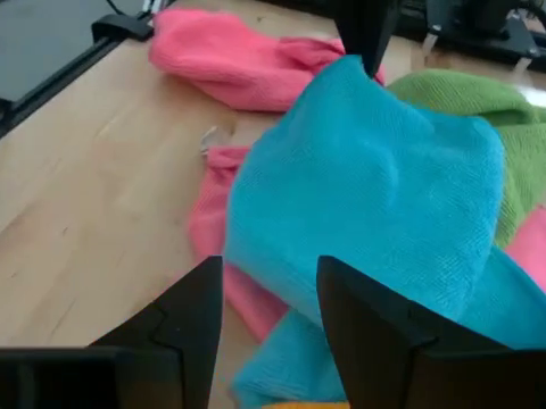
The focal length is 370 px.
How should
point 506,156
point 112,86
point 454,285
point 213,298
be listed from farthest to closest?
point 112,86 > point 506,156 > point 454,285 > point 213,298

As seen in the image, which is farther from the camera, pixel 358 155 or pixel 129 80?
pixel 129 80

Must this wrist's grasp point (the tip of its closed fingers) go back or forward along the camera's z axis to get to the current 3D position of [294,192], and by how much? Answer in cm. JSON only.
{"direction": "forward", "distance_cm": 8.4}

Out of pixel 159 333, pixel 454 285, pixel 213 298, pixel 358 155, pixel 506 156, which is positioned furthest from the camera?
pixel 506 156

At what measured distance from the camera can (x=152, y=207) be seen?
0.752 ft

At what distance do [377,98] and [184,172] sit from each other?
13.2 cm

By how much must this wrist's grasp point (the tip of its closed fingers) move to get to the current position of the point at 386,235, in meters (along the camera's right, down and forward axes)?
(0.053, -0.004, 0.074)

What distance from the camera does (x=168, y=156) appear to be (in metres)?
0.263

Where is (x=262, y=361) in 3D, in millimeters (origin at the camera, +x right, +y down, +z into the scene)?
(-5, 72, 169)

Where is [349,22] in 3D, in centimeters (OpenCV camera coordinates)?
(4.3, -10.3, 21.2)

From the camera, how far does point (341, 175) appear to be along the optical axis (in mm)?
193

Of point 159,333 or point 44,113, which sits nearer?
point 159,333

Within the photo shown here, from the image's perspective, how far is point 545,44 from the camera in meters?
0.475

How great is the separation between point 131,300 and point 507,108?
0.856 feet

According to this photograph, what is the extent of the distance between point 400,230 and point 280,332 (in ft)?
0.250

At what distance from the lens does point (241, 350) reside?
0.181 meters

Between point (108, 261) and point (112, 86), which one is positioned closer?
point (108, 261)

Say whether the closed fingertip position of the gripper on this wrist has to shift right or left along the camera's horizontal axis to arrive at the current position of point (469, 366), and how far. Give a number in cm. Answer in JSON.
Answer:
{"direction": "right", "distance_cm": 2.4}

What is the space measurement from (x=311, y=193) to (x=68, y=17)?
2405 millimetres

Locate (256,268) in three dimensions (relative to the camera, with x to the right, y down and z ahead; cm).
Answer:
(-0.9, 3.2, 18.3)

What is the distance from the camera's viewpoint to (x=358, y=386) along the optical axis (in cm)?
8.1

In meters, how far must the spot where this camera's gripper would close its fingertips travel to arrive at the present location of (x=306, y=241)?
0.075

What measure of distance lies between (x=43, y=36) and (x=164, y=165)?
211.1 centimetres

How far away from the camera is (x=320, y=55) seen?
1.101ft

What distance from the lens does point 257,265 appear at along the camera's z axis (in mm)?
183

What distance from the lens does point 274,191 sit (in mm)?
196

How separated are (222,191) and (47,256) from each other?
0.360 ft
